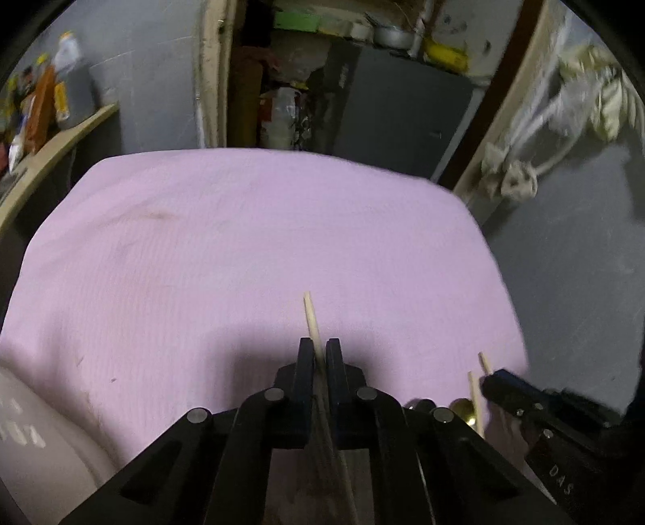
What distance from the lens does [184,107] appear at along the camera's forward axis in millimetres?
390

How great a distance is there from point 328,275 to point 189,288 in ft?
0.280

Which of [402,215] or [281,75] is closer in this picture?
[402,215]

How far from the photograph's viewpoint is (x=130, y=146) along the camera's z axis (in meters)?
0.420

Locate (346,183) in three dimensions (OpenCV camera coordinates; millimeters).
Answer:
(22, -72, 218)

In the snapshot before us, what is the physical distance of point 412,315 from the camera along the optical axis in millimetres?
154

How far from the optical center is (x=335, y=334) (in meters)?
0.134

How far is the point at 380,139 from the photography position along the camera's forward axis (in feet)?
2.807

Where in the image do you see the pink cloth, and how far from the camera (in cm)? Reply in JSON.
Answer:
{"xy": [226, 251], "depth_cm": 14.7}

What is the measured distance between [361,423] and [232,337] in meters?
0.082

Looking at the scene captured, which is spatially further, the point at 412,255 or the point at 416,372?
the point at 412,255

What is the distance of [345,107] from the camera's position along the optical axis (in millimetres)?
742

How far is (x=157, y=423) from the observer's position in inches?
3.27

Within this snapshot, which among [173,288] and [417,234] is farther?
[417,234]

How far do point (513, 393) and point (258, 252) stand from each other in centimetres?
19.0

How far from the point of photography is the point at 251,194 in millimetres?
179

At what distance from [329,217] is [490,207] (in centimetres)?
70.9

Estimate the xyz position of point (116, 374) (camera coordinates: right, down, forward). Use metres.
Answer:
(-0.111, 0.057, 0.088)
